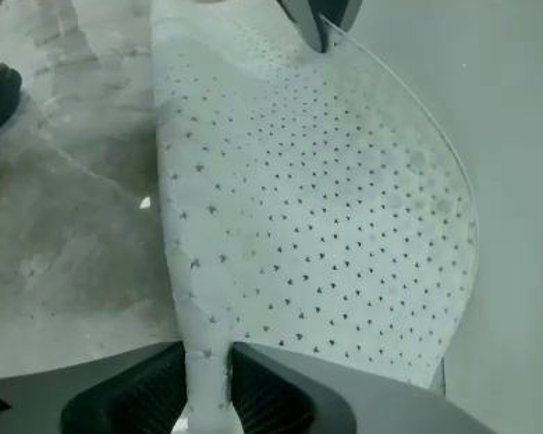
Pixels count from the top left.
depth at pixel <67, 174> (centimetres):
11.5
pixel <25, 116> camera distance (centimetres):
11.5
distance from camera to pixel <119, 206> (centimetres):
12.3
